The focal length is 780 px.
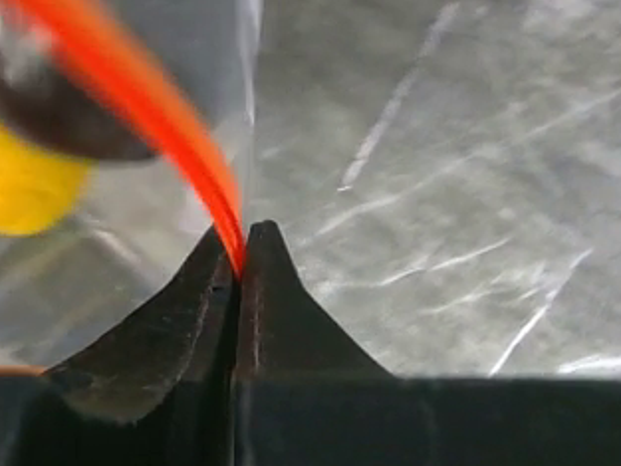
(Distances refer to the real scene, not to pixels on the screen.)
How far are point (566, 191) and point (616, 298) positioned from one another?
0.038 metres

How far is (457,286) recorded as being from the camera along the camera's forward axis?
28.2 centimetres

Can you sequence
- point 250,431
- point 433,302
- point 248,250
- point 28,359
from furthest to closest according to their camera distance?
point 28,359 > point 433,302 > point 248,250 > point 250,431

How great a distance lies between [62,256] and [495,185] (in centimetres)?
24.5

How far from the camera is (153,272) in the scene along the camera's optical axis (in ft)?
1.220

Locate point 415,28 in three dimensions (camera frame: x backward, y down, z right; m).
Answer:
(-0.243, -0.065, 0.033)

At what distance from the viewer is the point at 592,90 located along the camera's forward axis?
224 mm

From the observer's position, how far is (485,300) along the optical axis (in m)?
0.279

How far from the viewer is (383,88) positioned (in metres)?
0.259

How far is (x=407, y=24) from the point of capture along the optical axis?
244 mm

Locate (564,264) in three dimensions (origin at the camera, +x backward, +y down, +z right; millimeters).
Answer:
(-256, 10, 81)

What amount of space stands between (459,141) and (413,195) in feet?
0.093

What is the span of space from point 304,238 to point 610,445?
0.908 feet

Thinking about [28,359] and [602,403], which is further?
[28,359]

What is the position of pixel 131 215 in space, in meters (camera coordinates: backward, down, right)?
(-0.362, -0.009, -0.083)

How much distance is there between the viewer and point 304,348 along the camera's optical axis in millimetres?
87

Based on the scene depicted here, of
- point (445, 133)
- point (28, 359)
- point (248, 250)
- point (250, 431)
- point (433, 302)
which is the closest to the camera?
point (250, 431)

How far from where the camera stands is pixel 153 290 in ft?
1.242

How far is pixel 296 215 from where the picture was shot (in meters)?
0.307

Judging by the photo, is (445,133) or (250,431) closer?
(250,431)

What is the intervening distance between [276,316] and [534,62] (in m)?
0.161

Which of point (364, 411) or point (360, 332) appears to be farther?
point (360, 332)

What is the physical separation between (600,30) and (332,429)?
0.208m
